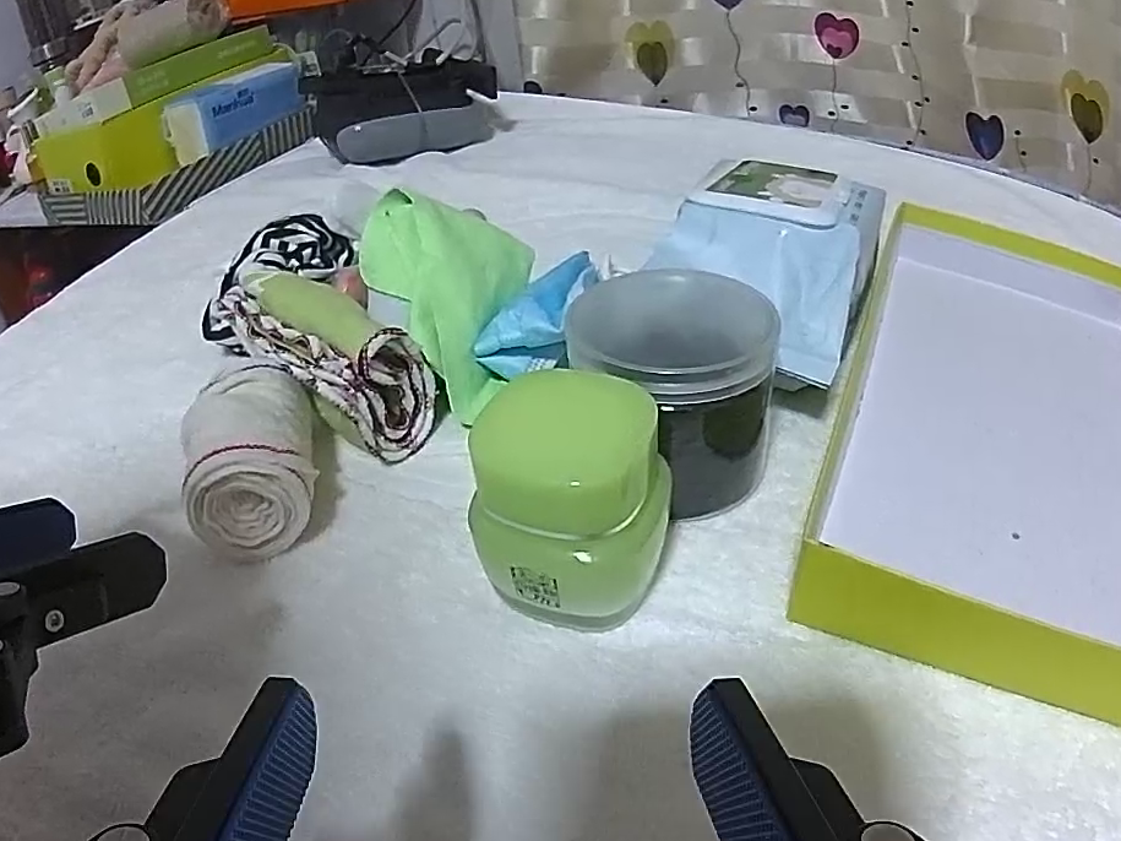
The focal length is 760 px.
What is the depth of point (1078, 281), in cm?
30.7
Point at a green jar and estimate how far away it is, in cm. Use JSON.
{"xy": [572, 481], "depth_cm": 18.3}
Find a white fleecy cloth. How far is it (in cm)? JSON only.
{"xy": [245, 430], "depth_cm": 24.1}
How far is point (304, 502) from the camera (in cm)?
24.8
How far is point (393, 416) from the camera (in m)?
0.280
